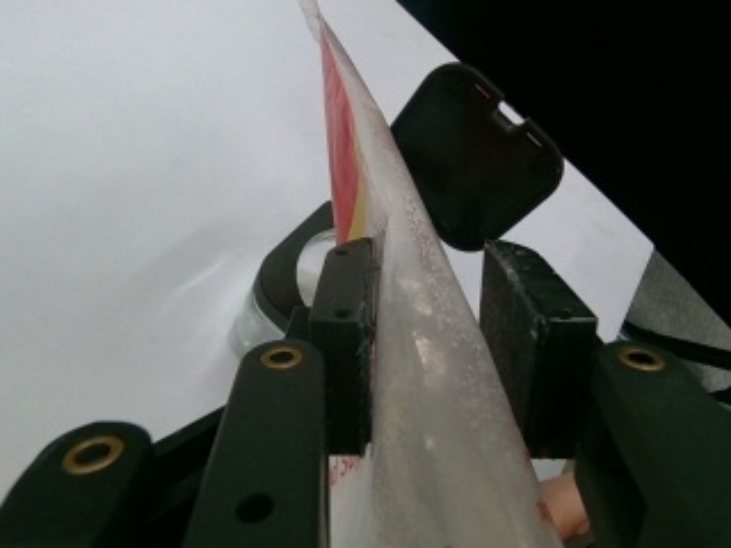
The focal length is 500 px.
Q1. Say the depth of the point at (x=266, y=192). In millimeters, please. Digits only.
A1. 326

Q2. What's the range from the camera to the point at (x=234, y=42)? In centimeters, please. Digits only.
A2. 36.7

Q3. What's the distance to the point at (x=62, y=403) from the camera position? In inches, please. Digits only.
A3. 9.3

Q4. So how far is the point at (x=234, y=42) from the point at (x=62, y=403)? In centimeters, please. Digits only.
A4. 27.0

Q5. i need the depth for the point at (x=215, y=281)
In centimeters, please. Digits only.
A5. 28.8

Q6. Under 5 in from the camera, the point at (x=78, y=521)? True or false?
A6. true

